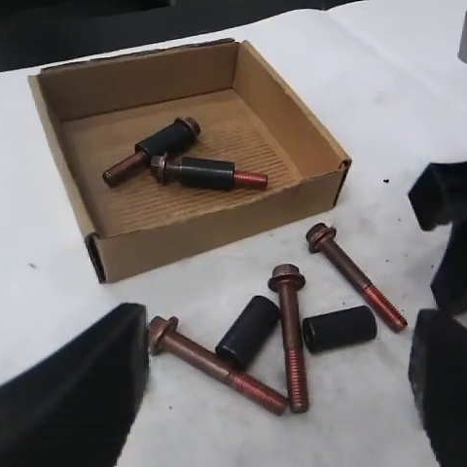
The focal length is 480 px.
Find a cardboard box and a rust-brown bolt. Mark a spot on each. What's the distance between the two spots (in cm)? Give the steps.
Cardboard box: at (98, 106), depth ≈ 34.7 cm
Rust-brown bolt: at (287, 279), depth ≈ 25.4 cm
Difference across the image ≈ 17.4 cm
Depth difference = 34.7 - 25.4 = 9.3 cm
Straight-line distance = √(difference across the image² + depth difference²) = √(17.4² + 9.3²) = 19.7 cm
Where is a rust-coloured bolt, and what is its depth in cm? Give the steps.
Location: (319, 237)
Edges: (312, 226), (393, 330)
Size in pixels = √((393 - 312)² + (330 - 226)²) = 132 px
Physical size ≈ 7.2 cm
Depth = focal length × physical size / size in pixels = 480 × 7.2 / 132 = 26.2 cm
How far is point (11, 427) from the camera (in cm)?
6.6
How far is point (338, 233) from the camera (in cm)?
29.5
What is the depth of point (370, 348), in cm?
24.4
